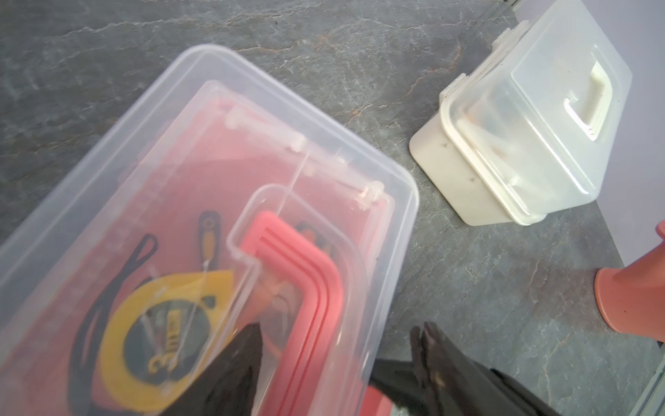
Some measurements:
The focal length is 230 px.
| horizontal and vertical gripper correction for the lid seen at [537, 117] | right: 16.9 cm; up: 6.1 cm |
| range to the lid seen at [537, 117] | 19.5 cm |
